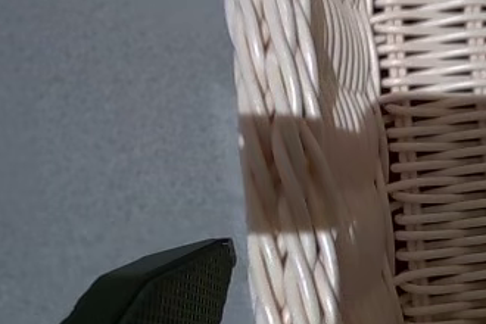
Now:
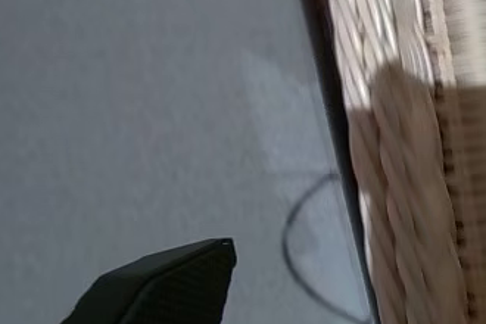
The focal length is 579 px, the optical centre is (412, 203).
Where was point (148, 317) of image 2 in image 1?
on the gripper
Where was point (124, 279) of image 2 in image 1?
on the gripper
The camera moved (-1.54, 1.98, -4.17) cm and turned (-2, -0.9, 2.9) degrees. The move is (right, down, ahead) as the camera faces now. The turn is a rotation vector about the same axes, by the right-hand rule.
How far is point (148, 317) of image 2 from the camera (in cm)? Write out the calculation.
Same point in image 1: it moves with the camera, so can't triangulate
Depth ≈ 7.7 cm
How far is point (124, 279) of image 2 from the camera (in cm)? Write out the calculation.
Same point in image 1: it moves with the camera, so can't triangulate
Depth ≈ 8.3 cm
